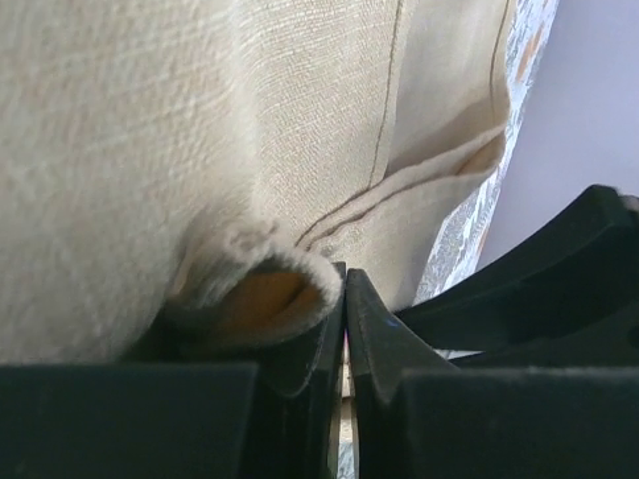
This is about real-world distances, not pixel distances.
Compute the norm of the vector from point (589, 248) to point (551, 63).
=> It's about 42.1 cm.
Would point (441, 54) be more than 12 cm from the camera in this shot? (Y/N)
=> Y.
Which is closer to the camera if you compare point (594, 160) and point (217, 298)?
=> Point (217, 298) is nearer the lens.
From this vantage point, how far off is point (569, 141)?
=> I'd estimate 55.5 cm.
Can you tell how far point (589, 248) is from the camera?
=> Maybe 18.4 cm.
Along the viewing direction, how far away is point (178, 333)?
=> The depth is 9.2 cm.
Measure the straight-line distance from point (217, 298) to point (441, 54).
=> ~16.0 cm
